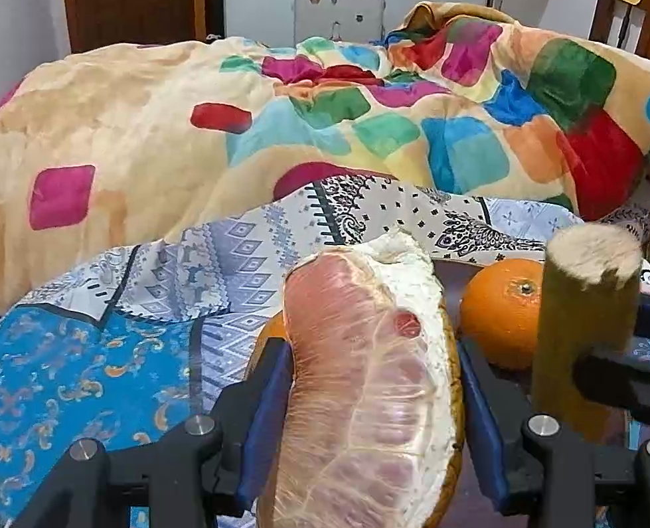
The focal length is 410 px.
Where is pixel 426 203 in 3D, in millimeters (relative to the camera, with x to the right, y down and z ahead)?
(98, -58, 383)

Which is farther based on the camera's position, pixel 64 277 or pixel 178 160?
pixel 178 160

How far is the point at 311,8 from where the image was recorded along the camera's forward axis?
4.506ft

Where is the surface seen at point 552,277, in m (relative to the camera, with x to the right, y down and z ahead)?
(0.069, 0.005, 0.111)

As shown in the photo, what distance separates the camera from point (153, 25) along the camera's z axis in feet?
6.55

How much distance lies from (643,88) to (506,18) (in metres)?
0.47

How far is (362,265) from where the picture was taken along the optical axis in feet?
0.41

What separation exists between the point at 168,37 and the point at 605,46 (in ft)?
7.71

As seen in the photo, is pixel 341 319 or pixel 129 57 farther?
pixel 129 57

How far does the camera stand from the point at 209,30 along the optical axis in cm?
166.7

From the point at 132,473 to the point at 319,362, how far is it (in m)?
0.06

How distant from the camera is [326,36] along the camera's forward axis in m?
1.45

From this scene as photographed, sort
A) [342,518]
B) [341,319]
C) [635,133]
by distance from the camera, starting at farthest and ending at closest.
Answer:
[635,133], [341,319], [342,518]

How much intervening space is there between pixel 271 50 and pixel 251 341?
0.84 meters

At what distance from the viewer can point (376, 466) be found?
0.09 m

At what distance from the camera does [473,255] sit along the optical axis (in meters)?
0.31

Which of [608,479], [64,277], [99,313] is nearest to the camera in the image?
[608,479]

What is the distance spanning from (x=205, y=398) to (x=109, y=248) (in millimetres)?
253

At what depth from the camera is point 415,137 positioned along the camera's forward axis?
0.48 m

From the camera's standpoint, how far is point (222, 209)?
38.5 cm

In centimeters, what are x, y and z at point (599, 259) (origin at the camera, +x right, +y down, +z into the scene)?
(8.2, -0.1, 10.3)

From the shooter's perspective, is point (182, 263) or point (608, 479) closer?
point (608, 479)

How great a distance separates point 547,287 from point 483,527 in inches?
4.42
